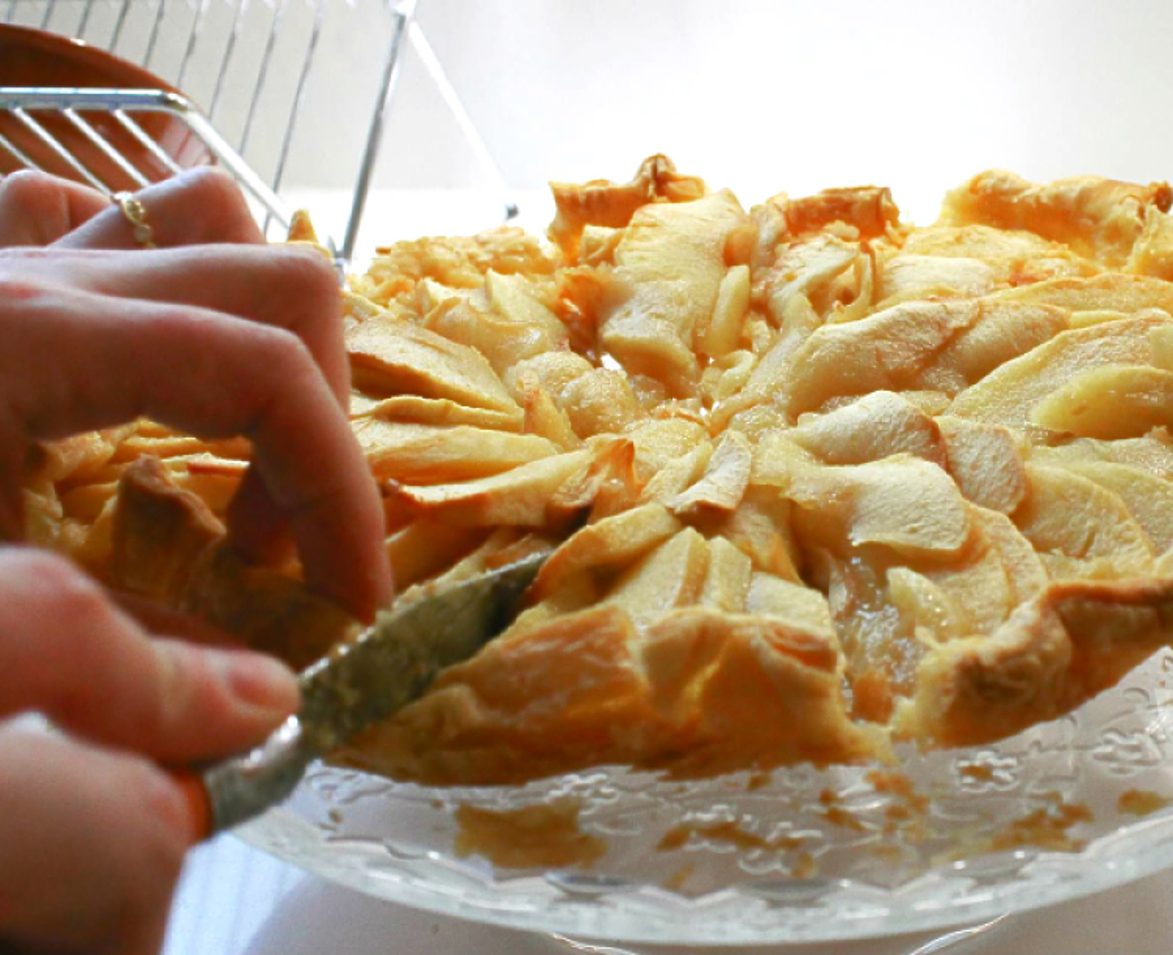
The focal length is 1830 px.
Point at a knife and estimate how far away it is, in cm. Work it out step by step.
Pixel: (360, 691)
Opposite edges: (197, 816), (541, 554)
Size in the image = √((541 − 197)² + (816 − 554)²) = 432 px
Real size ≈ 9.5 cm
Distance from the camera = focal length × real size / size in the image = 1830 × 9.5 / 432 = 40.2 cm
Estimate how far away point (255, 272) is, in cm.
44.8
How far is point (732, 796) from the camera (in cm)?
43.5
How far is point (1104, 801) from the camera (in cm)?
43.5
